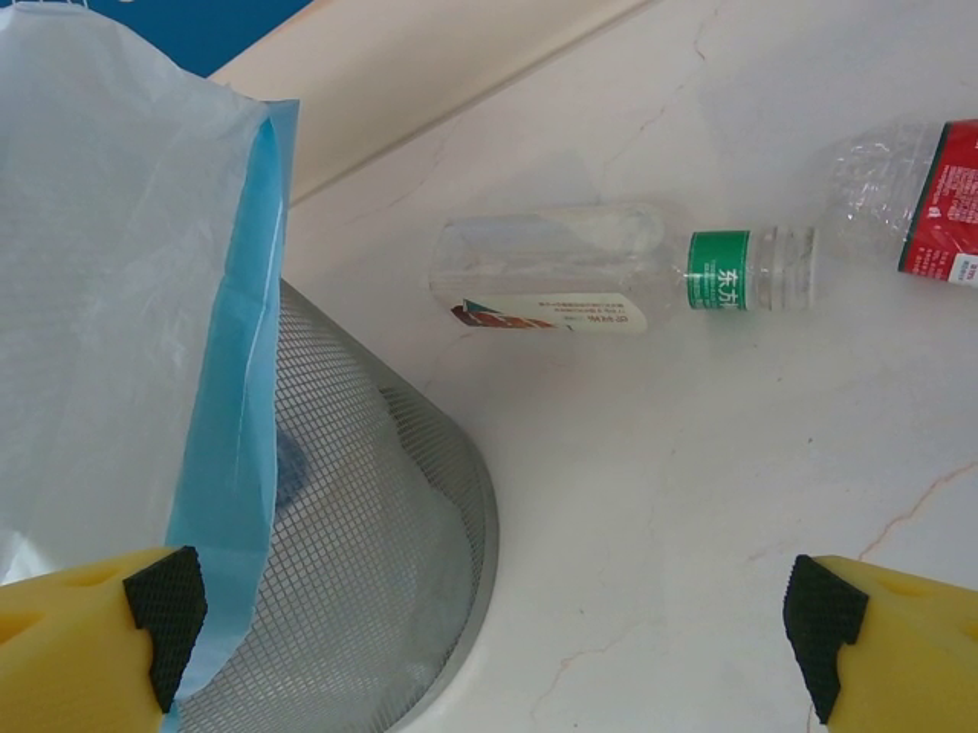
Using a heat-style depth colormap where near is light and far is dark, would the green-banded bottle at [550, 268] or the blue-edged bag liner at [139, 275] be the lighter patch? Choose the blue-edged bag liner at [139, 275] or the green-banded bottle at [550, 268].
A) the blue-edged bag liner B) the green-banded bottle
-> A
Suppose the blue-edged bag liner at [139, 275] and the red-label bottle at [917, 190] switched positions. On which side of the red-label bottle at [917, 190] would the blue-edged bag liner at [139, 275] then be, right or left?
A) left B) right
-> B
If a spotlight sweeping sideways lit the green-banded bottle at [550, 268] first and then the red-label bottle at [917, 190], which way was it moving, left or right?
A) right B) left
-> A
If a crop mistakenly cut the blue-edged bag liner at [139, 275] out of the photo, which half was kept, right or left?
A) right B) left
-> A
